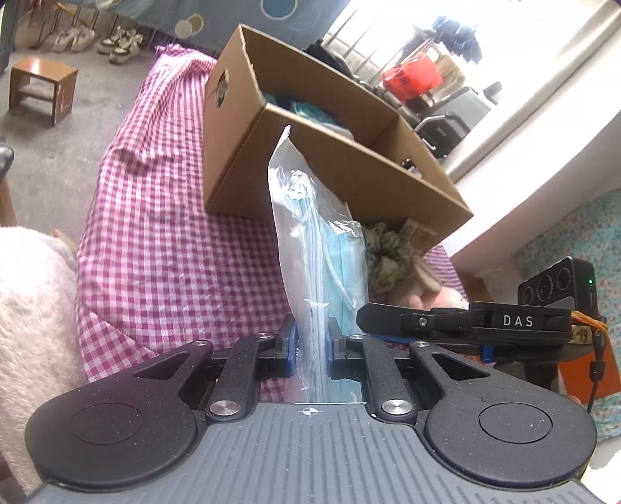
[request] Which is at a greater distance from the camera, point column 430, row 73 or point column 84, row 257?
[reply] point column 430, row 73
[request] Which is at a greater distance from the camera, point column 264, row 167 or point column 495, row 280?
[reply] point column 495, row 280
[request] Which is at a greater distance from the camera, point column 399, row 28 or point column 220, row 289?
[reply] point column 399, row 28
